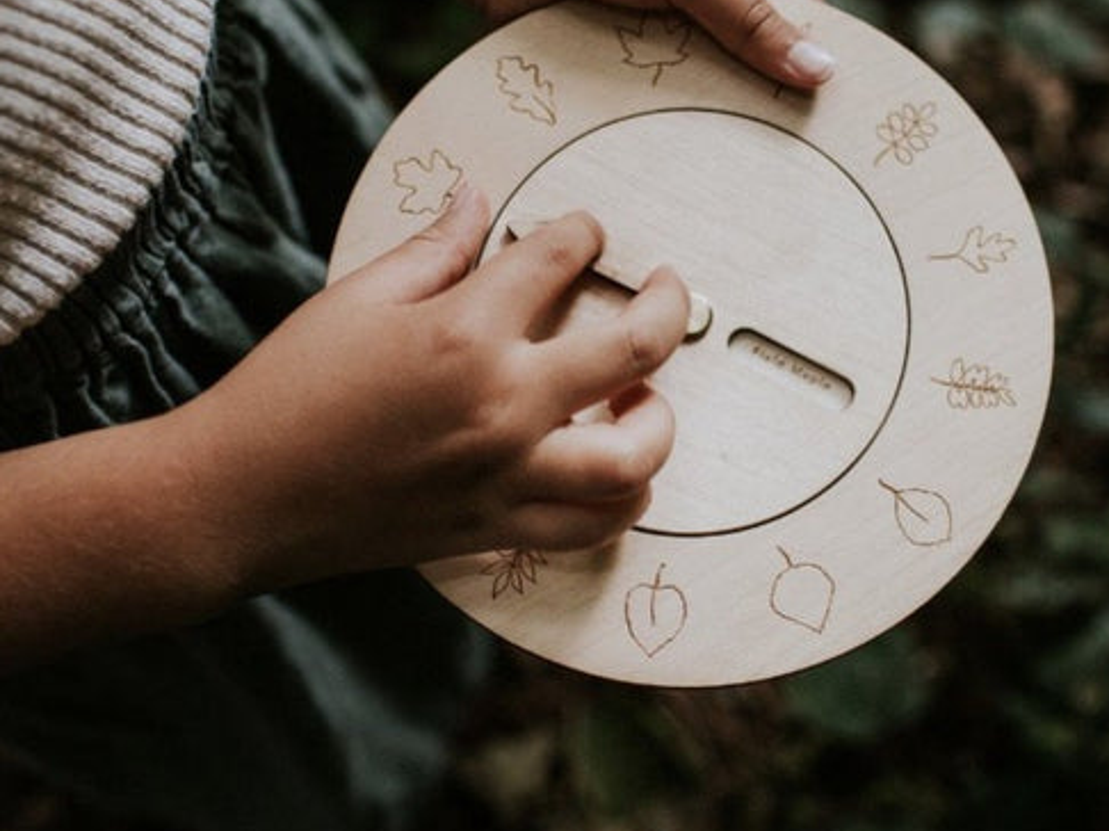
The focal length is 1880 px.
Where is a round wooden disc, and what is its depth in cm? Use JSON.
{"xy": [783, 341], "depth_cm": 44.2}
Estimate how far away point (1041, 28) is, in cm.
77.6
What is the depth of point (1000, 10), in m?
0.791
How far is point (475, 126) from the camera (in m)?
0.456
